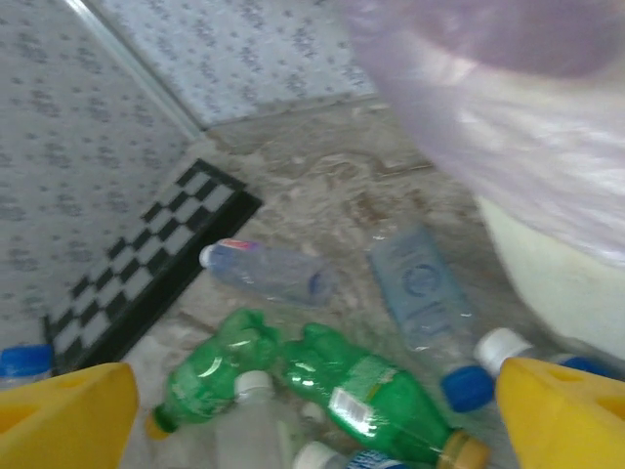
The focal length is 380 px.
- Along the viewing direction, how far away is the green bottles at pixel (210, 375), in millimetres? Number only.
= 343
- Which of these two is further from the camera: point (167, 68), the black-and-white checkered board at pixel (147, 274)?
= point (167, 68)
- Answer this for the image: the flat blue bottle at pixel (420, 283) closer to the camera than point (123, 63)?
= yes
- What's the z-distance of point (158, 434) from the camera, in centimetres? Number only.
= 37.0
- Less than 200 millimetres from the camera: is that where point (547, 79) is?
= yes
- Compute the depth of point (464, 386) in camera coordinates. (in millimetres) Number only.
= 247
